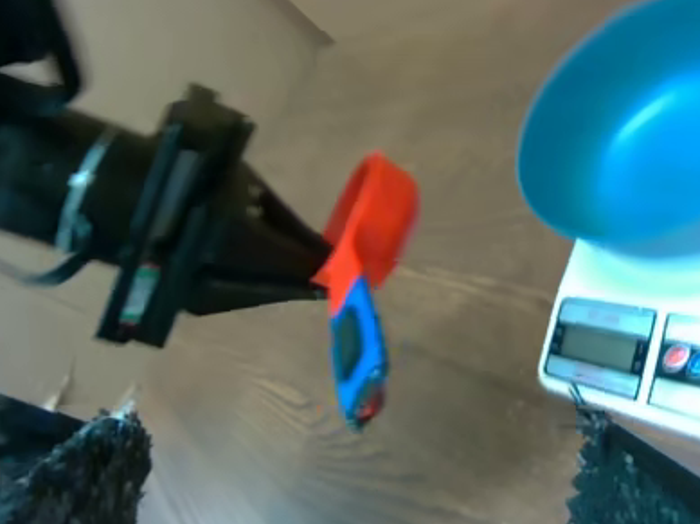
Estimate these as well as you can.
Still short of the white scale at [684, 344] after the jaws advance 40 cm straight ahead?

No.

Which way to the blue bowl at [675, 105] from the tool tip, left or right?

Right.

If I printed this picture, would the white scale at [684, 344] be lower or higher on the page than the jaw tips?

Higher.

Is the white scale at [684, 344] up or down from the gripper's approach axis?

Down.

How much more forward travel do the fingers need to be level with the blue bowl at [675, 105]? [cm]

30.7 cm.

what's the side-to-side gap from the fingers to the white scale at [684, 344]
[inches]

Right by 6.9 in.

